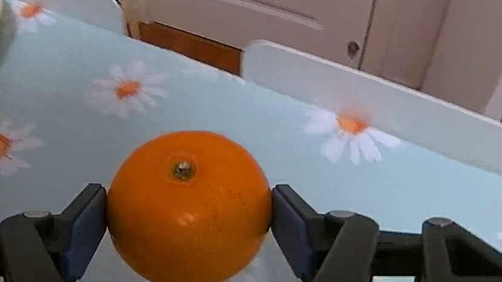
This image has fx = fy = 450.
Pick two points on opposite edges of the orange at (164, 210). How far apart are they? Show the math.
Real span ≈ 4.8 cm
Endpoints: (106, 210), (270, 210)
Span in the image = 270 - 106 = 164 px
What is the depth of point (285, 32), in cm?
137.4
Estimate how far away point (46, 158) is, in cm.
27.3
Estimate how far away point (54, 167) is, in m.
0.267
